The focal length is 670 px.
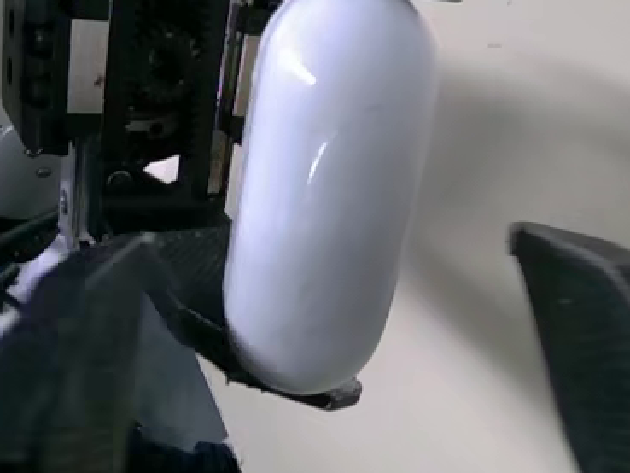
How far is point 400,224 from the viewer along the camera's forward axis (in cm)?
8.3

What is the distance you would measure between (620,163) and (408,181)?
13.4 cm

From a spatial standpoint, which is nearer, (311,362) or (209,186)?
(311,362)

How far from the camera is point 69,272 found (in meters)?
0.078

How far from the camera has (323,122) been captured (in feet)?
0.247

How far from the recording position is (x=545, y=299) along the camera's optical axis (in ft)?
0.299

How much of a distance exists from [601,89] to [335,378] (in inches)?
6.17

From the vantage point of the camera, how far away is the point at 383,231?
0.266ft

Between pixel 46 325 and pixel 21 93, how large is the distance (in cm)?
8.0

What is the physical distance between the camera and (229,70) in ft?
0.462

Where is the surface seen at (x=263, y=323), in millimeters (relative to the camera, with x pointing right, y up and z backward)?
(-7, -11, -84)

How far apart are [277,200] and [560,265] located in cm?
3.7

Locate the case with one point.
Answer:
(328, 200)

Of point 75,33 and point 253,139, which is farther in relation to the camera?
point 75,33

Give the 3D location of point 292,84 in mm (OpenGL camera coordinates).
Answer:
(-3, 18, -76)

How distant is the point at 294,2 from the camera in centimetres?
7.9

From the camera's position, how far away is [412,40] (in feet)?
0.251
